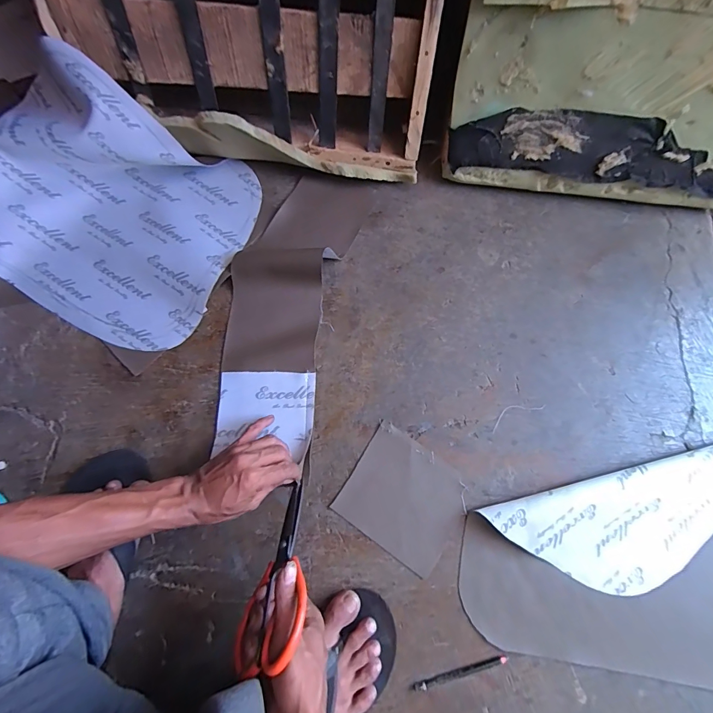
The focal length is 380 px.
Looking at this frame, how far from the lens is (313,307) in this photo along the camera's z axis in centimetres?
60.0

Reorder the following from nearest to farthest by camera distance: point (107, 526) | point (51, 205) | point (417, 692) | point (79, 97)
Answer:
point (107, 526) → point (417, 692) → point (79, 97) → point (51, 205)

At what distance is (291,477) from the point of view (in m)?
0.489

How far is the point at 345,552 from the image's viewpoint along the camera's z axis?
20.48 inches

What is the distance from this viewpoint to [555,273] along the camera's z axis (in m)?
0.625

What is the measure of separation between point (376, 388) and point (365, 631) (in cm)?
30.5

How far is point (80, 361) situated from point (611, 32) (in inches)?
34.69

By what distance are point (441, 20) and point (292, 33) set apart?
21.1 centimetres

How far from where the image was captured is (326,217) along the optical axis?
2.123 ft

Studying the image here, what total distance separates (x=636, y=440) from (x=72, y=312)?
2.916 ft

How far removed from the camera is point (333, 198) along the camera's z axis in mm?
657

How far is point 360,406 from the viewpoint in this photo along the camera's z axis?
572 mm

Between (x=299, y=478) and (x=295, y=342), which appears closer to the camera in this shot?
(x=299, y=478)

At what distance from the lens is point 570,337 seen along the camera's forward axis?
0.594m

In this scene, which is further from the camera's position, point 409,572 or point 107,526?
point 409,572

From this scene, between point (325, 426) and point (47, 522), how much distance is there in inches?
12.35

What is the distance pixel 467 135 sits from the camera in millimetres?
582

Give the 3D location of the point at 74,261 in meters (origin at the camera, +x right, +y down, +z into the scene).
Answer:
(-0.463, -0.158, 0.634)

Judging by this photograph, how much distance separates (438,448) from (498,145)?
48.7 centimetres

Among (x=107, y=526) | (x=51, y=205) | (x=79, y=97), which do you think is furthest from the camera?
(x=51, y=205)

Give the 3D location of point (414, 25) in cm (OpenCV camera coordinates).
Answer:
(8.3, -46.7, 50.9)

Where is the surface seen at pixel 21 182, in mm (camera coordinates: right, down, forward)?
(-536, -281, 614)

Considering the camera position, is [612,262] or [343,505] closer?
[343,505]
